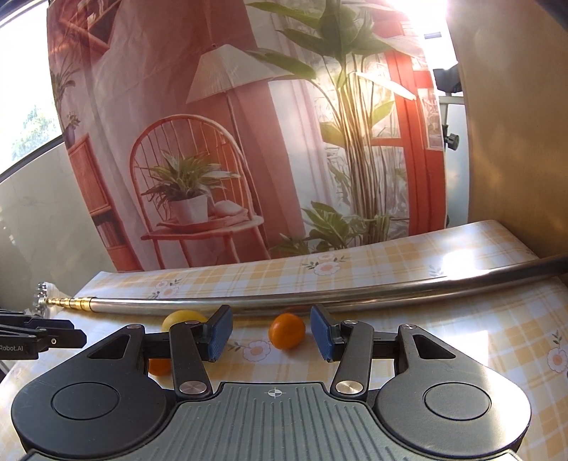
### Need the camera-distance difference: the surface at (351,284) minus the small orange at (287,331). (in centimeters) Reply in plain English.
Roughly 8.0 cm farther from the camera.

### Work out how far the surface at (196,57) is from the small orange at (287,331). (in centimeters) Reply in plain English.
approx 67.3 cm

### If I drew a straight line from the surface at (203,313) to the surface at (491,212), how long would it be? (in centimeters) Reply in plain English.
About 53.4 cm.

